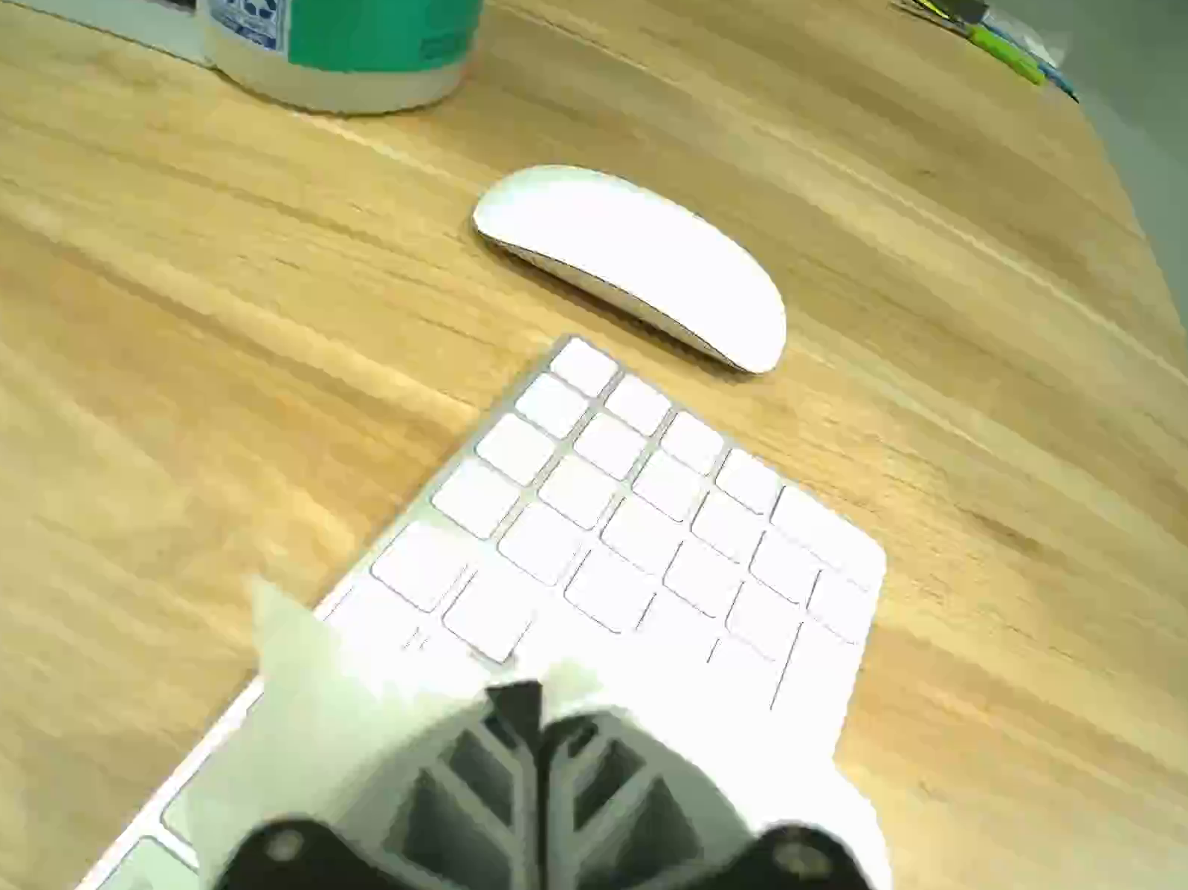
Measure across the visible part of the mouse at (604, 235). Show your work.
Real size ≈ 11.0 cm
Endpoints: (499, 180), (786, 330)
Size in pixels = √((786 - 499)² + (330 - 180)²) = 324 px
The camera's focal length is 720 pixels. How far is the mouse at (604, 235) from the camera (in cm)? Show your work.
Depth = focal length · real size / size in pixels = 720 · 11.0 / 324 = 24.4 cm
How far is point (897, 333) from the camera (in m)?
0.280
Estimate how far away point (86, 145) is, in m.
0.210
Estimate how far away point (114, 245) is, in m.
0.191
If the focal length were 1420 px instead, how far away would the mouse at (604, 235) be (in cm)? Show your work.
Depth = focal length · real size / size in pixels = 1420 · 11.0 / 324 = 48.2 cm
